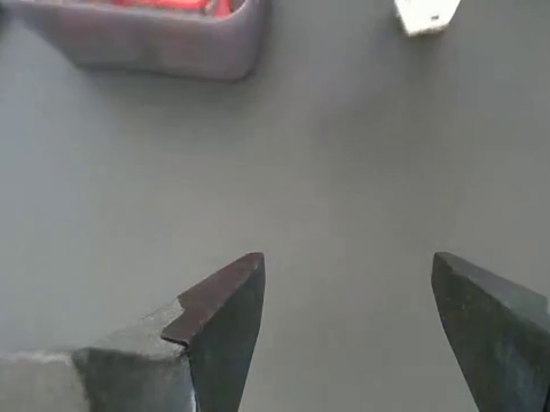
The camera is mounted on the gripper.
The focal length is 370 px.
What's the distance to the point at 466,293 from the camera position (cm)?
8.0cm
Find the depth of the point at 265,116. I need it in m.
0.326m
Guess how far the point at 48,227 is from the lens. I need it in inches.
12.4in
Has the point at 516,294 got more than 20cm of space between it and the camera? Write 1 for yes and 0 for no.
0
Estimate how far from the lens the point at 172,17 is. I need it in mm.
267mm
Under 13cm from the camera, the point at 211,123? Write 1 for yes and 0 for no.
0
